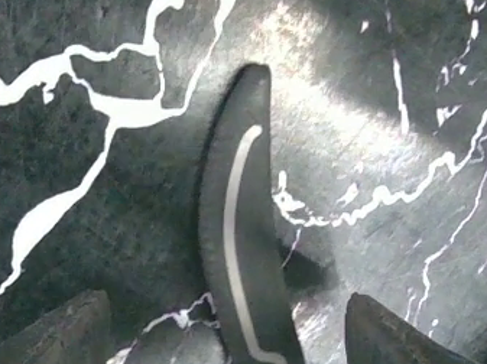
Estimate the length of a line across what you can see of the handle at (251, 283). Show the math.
Physical size: about 1.7 cm
Edges: (210, 289), (283, 280)
Apparent size = sqrt((283 - 210)^2 + (289 - 280)^2) = 74 px
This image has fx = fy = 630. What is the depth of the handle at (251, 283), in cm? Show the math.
Distance from the camera = focal length * physical size / apparent size = 630 * 1.7 / 74 = 14.5 cm
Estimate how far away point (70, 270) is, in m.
0.147
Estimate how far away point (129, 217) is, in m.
0.145
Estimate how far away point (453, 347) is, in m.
0.172
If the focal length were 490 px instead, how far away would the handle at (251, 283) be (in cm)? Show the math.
Distance from the camera = focal length * physical size / apparent size = 490 * 1.7 / 74 = 11.3 cm
